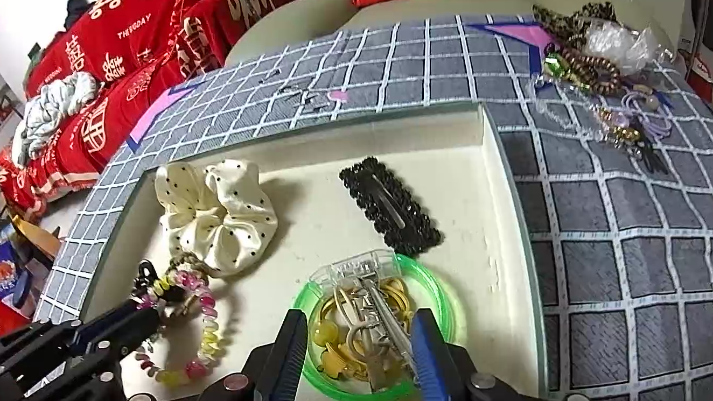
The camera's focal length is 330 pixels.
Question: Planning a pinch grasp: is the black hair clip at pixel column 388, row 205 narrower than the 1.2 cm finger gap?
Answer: No.

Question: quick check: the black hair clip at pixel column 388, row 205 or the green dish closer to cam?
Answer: The green dish.

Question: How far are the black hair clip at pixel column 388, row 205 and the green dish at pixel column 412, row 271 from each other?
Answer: 4.6 cm.

